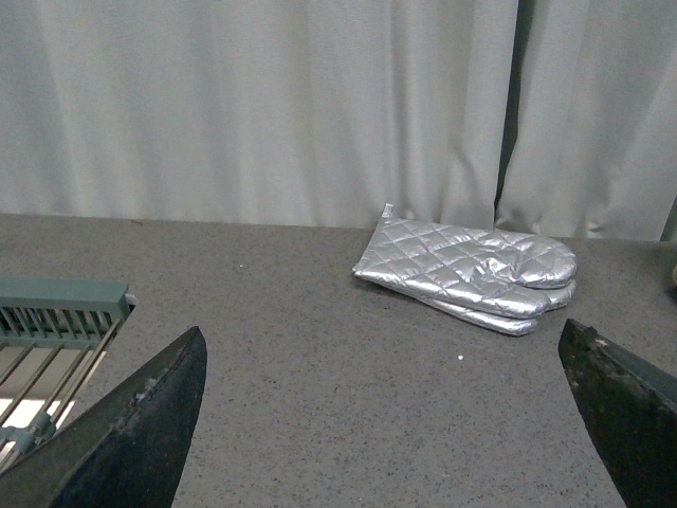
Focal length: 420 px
* **nearest pick (the spot at 84,15, the spot at 414,410):** the spot at 414,410
* **farthest of the spot at 56,176 and the spot at 378,292:** the spot at 56,176
* **depth of the spot at 251,19:** 0.505 m
* **distance the spot at 56,176 to the spot at 498,211:** 0.665 m
* **camera-to-spot at 498,211 distance:** 0.622 m
